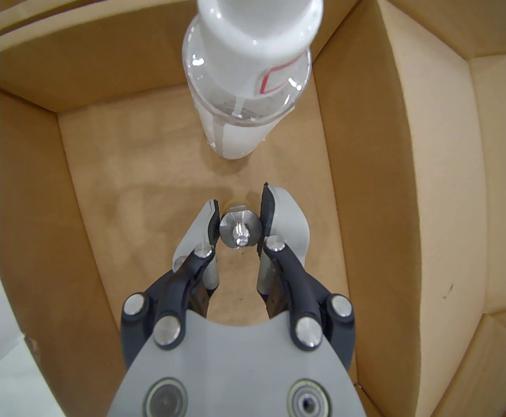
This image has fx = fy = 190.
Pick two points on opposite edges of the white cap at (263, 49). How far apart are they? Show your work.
Physical size ≈ 2.3 cm
Edges: (204, 49), (306, 49)
Size in the image = 306 − 204 = 102 px
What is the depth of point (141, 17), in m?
0.081
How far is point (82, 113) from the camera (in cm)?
13.5
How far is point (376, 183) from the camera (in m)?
0.120
